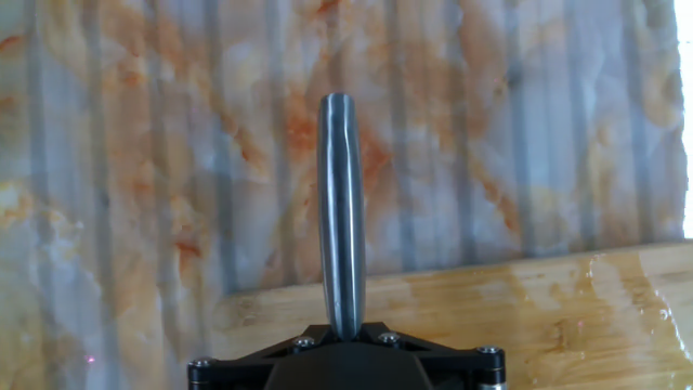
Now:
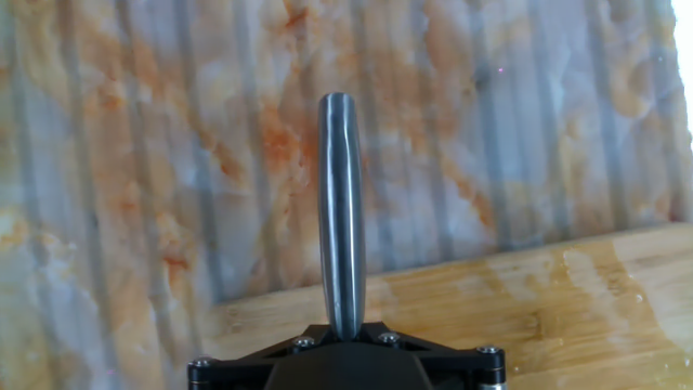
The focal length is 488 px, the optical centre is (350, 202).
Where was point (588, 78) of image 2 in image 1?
[622, 86]
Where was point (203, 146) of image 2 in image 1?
[224, 130]
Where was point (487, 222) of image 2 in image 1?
[512, 226]
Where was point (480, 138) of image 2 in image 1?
[509, 139]
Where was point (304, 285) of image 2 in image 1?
[319, 281]
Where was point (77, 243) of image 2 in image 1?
[84, 222]
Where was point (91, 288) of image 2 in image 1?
[96, 270]
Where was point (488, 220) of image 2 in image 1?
[513, 224]
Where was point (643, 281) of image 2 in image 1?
[668, 296]
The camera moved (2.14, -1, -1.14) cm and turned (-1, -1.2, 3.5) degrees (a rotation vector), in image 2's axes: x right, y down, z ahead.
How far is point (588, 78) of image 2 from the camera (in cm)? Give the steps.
In image 1: (622, 86)
Lens distortion: small
Without the rotation = (622, 86) rotated by (1, 1.2, -3.5) degrees = (629, 59)
Disparity in x = 629 - 588 = 41 px
Pixels from centre = 629 - 350 = 279 px
Depth = (focal length * move right - pixels from centre * move ahead) / disparity = (488 * 2.14 - 279 * (-1.14)) / 41 = (1044.32 - (-318.06)) / 41 = 1362.38 / 41 = 33.2 cm
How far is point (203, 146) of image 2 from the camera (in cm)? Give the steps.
In image 1: (224, 130)
Lens distortion: small
Without the rotation = (224, 130) rotated by (1, 1.2, -3.5) degrees = (230, 129)
Disparity in x = 230 - 203 = 27 px
Pixels from centre = 230 - 350 = -120 px
Depth = (focal length * move right - pixels from centre * move ahead) / disparity = (488 * 2.14 - (-120) * (-1.14)) / 27 = (1044.32 - 136.8) / 27 = 907.52 / 27 = 33.6 cm
